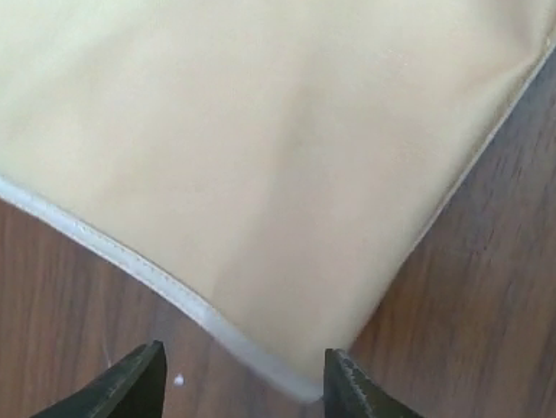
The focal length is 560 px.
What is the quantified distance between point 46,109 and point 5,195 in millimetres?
35

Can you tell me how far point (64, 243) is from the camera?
7.74 inches

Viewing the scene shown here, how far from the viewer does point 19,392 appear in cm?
20.9

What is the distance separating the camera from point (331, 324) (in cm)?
18.2

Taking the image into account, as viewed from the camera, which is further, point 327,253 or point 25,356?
point 25,356

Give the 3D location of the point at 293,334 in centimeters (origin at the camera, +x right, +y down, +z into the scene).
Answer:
(0.5, 4.2, 18.5)

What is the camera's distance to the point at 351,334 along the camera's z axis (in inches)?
7.17

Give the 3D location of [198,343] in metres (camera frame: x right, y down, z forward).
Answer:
(-0.028, 0.047, 0.193)

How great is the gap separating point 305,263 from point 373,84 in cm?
5.8

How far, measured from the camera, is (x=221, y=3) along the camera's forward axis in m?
0.17

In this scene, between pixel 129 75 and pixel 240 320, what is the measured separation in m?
0.09

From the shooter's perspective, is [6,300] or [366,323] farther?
[6,300]

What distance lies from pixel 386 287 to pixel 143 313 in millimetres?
84

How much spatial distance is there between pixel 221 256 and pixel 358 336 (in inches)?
2.06

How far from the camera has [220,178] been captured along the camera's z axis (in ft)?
0.60

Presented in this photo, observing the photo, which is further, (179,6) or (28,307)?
(28,307)

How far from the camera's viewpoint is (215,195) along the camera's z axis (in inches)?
7.20

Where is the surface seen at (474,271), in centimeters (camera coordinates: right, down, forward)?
(6.1, 1.9, 17.3)

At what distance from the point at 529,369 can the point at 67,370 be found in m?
0.16

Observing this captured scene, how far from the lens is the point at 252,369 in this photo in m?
0.19

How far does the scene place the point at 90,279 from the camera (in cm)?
19.7
